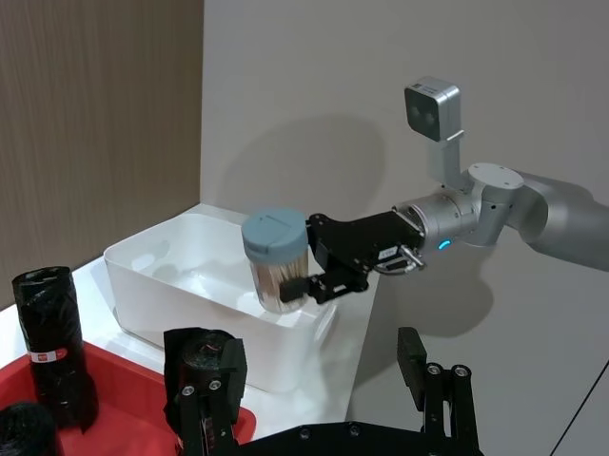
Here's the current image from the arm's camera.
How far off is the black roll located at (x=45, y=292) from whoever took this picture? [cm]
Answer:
32.8 cm
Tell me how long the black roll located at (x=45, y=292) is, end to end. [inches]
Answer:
6.1 in
